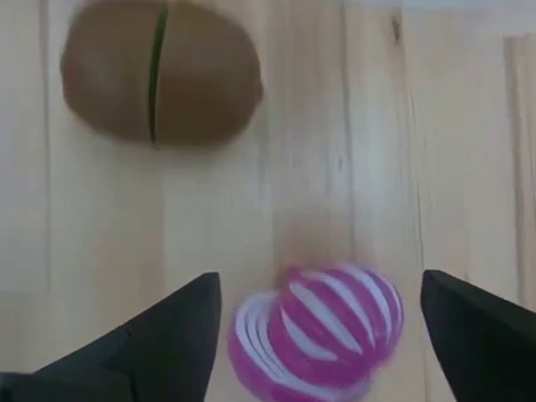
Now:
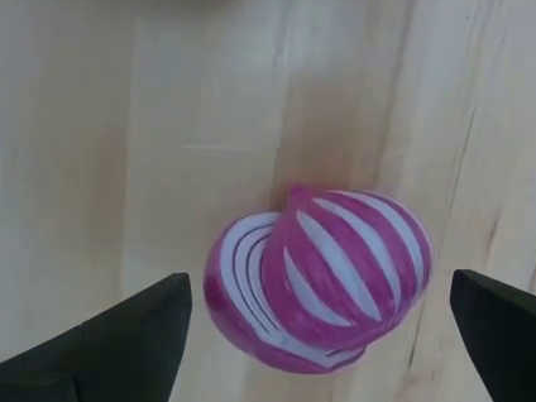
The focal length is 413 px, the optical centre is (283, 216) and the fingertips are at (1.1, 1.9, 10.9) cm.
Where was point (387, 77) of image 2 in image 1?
[345, 185]
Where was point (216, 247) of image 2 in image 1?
[233, 318]
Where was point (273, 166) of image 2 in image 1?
[272, 254]
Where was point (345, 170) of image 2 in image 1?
[327, 251]
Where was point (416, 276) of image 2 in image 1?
[385, 318]
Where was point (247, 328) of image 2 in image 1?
[261, 374]
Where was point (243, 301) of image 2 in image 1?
[257, 355]
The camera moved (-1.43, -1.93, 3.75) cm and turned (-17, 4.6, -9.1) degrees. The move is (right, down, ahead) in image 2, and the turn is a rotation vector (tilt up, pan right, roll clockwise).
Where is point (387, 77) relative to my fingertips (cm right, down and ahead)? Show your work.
Match in image 1: (345, 185)
Lens distortion: small
Without the rotation = (345, 185) rotated by (17, -4.6, 9.1) degrees = (329, 65)
Disparity in x = 329 − 387 = -58 px
Pixels from centre = 329 − 283 = 46 px
Depth = (focal length × move right − pixels from centre × move ahead) ÷ disparity = (413 × (-1.43) − 46 × 3.75) ÷ (-58) = (-590.59 − 172.5) ÷ (-58) = -763.09 ÷ (-58) = 13.2 cm
Right of the camera = (x − centre x) × depth ÷ focal length = (387 − 283) × 13.2 ÷ 413 = 3.3 cm
Down from the camera = (y − centre y) × depth ÷ focal length = (77 − 216) × 13.2 ÷ 413 = -4.4 cm
From the fingertips = (right, down, depth) − fingertips = (3.3, -4.4, 13.2) − (1.1, 1.9, 10.9) = (2.2, -6.3, 2.3) cm
If I closed now, would that point be between the fingertips? no
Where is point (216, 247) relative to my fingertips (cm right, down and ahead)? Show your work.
Match in image 1: (233, 318)
Lens distortion: small
Without the rotation = (233, 318) rotated by (17, -4.6, 9.1) degrees = (195, 183)
Disparity in y = 183 − 247 = -64 px
Pixels from centre = 183 − 216 = -33 px
Depth = (focal length × move down − pixels from centre × move ahead) ÷ disparity = (413 × (-1.93) − (-33) × 3.75) ÷ (-64) = (-797.09 − (-123.75)) ÷ (-64) = -673.34 ÷ (-64) = 10.5 cm
Right of the camera = (x − centre x) × depth ÷ focal length = (216 − 283) × 10.5 ÷ 413 = -1.7 cm
Down from the camera = (y − centre y) × depth ÷ focal length = (247 − 216) × 10.5 ÷ 413 = 0.8 cm
From the fingertips = (right, down, depth) − fingertips = (-1.7, 0.8, 10.5) − (1.1, 1.9, 10.9) = (-2.8, -1.1, -0.4) cm
If I closed now, would that point be between the fingertips? maybe
